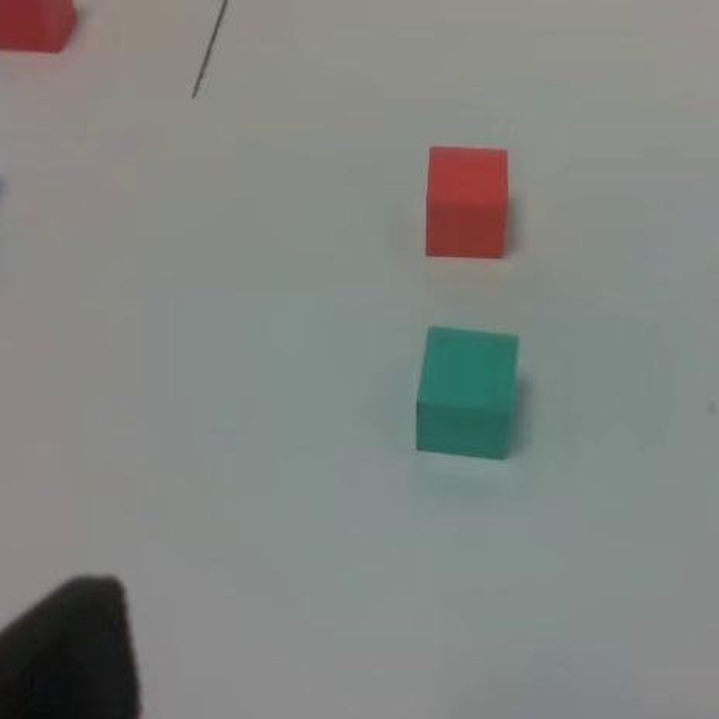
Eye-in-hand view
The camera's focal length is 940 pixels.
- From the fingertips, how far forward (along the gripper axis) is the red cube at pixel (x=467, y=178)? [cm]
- 37.3 centimetres
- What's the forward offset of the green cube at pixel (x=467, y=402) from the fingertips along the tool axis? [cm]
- 25.1 centimetres
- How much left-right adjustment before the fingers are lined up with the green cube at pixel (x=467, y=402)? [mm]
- right 17 millimetres
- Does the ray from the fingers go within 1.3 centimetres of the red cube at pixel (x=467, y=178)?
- nope
